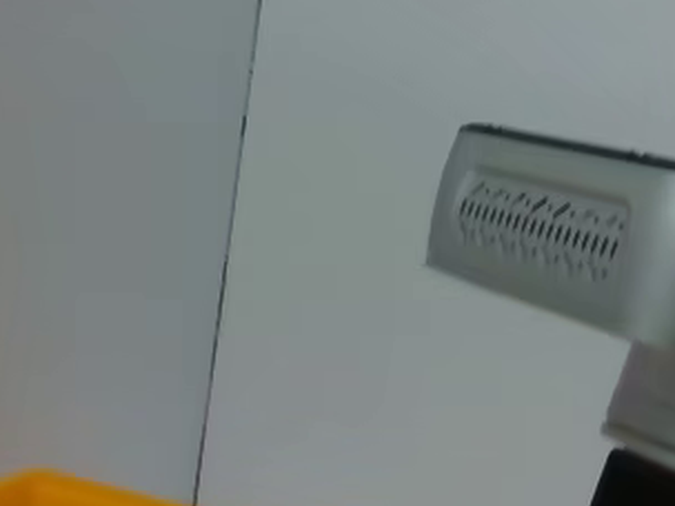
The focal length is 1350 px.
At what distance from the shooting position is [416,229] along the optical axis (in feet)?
3.057

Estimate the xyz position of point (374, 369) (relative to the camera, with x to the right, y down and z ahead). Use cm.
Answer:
(2.5, 8.1, 94.3)

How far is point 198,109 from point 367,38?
0.437 ft

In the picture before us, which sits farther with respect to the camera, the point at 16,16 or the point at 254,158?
the point at 254,158

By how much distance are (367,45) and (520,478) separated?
1.016 ft

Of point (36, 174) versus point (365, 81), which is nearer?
point (36, 174)

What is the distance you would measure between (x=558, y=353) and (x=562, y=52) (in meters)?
0.198

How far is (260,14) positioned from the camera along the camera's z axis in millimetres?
955

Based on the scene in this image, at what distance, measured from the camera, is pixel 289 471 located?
3.153 ft

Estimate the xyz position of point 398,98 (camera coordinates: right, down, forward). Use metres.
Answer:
(0.042, -0.106, 0.932)

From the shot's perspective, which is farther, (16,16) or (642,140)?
(642,140)

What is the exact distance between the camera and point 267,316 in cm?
96.2

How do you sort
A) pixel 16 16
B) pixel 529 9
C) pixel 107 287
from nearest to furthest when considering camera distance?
1. pixel 16 16
2. pixel 107 287
3. pixel 529 9

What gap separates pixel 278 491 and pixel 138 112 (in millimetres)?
311

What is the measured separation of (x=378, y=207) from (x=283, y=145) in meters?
0.082

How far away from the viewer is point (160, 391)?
2.939 feet

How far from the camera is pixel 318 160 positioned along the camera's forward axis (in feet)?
3.113

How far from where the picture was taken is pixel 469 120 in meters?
0.918

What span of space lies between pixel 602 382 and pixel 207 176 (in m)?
0.292

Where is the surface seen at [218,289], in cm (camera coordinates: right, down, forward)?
(-8.5, 2.6, 96.6)

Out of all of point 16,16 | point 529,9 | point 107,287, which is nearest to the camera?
point 16,16

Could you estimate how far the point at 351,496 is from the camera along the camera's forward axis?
3.113ft

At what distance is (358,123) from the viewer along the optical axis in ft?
3.086
